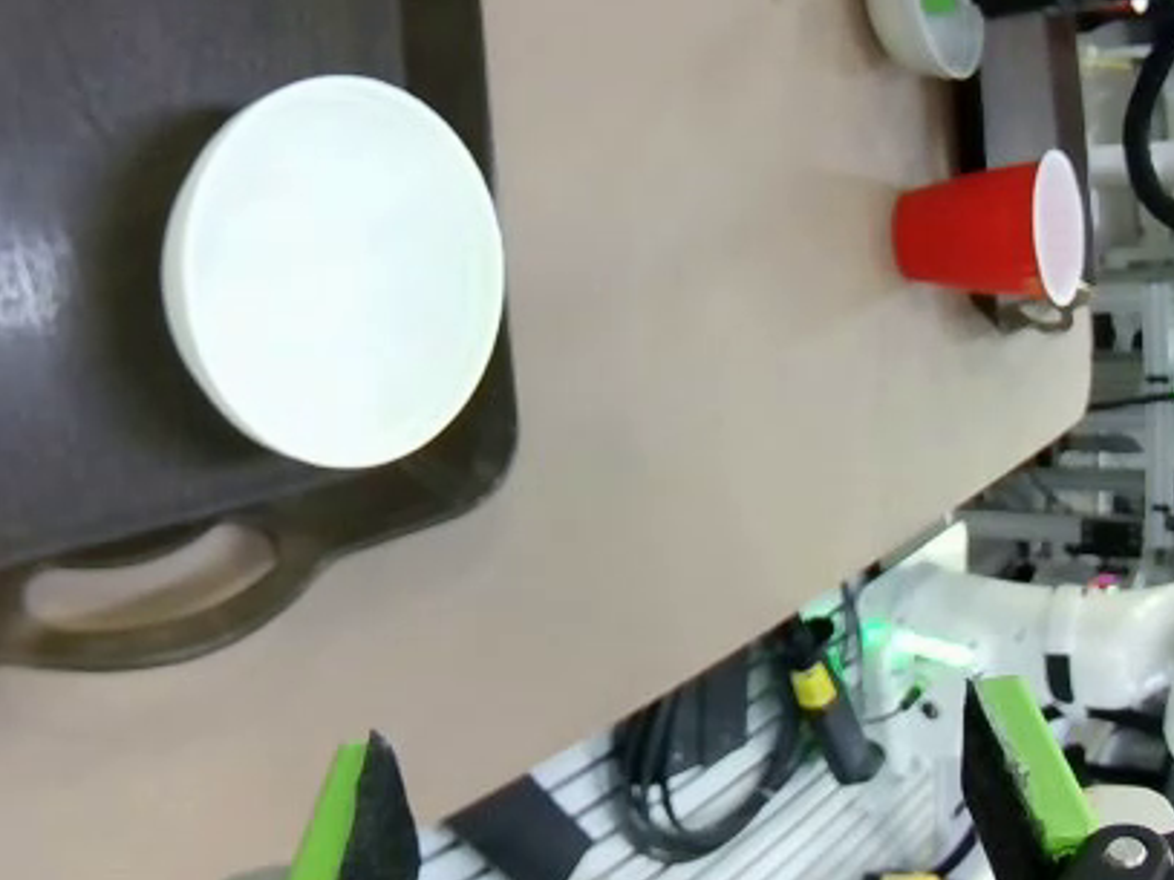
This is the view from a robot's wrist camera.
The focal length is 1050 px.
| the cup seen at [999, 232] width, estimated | 79 mm |
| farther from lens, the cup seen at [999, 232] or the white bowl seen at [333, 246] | The cup |
